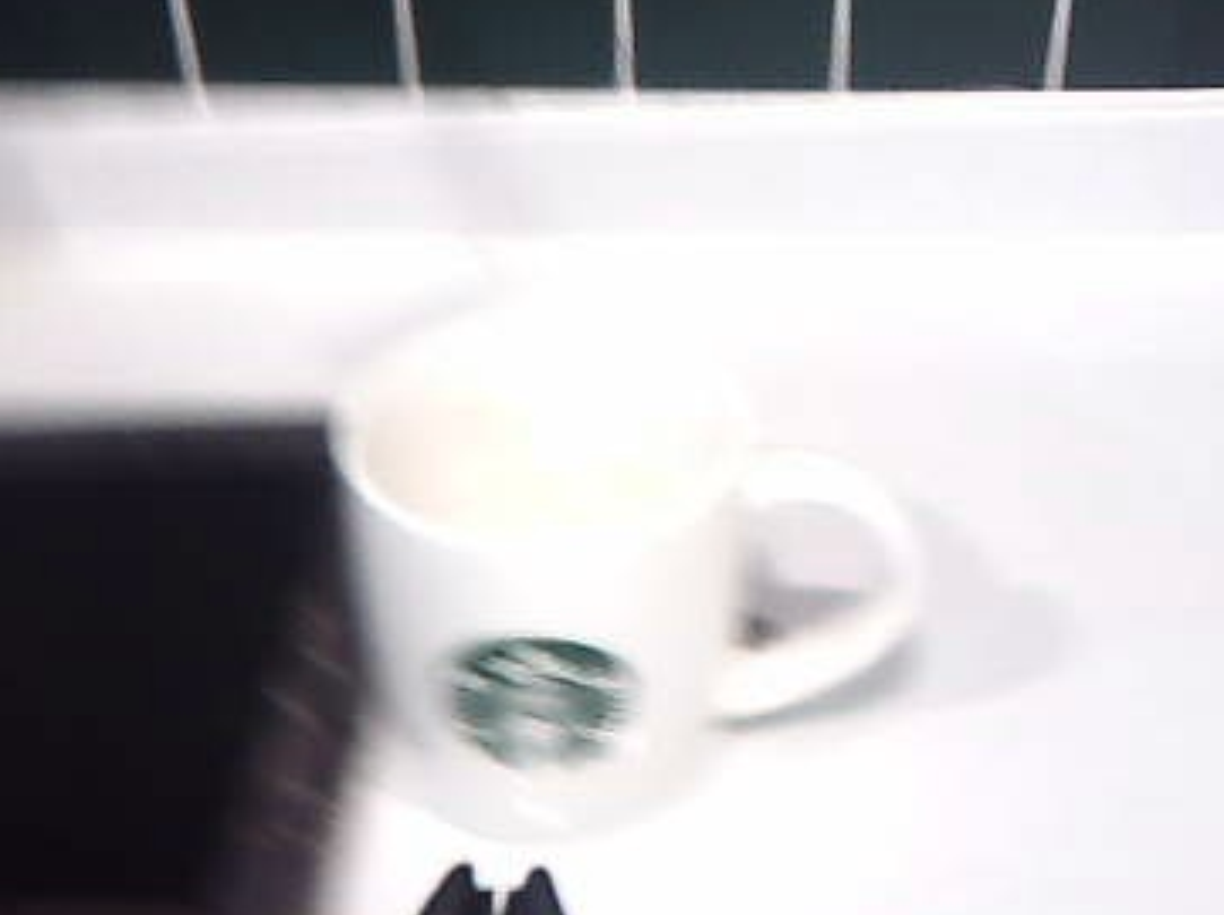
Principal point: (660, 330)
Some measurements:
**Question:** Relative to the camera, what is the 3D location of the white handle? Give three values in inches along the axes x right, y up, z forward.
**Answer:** (1.2, -3.1, 14.1)

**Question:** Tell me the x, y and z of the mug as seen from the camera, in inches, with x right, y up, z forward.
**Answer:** (-0.9, -1.4, 14.3)

